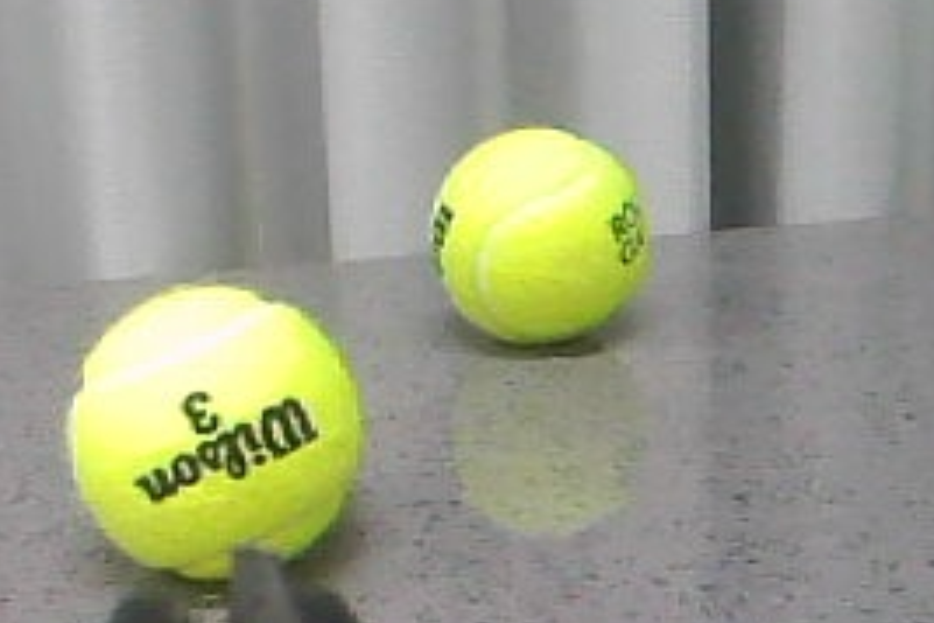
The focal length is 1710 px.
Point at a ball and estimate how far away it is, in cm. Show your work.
Position in the image: (211, 411)
Edges: (79, 390), (356, 477)
Apparent size = sqrt((356 - 79)^2 + (477 - 390)^2) = 290 px
Physical size ≈ 6.6 cm
Depth = focal length * physical size / apparent size = 1710 * 6.6 / 290 = 38.9 cm
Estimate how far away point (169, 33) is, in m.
0.660
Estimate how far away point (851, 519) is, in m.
0.403
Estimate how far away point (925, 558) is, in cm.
38.0
